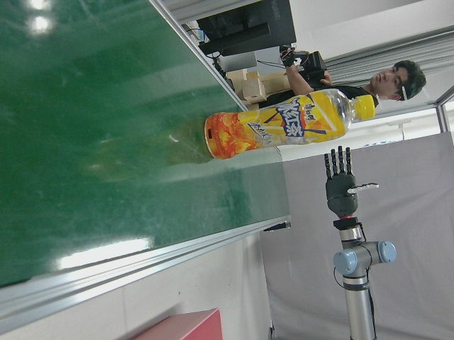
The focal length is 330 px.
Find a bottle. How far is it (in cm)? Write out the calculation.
Position in the image: (320, 116)
Endpoints: (206, 139), (374, 105)
Size in the image = √((374 - 206)² + (139 - 105)²) = 171 px
Real size ≈ 21.8 cm
Distance from the camera = focal length · real size / size in the image = 330 · 21.8 / 171 = 42.1 cm
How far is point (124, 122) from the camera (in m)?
0.244
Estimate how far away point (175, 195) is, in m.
0.310
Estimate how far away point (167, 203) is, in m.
0.291
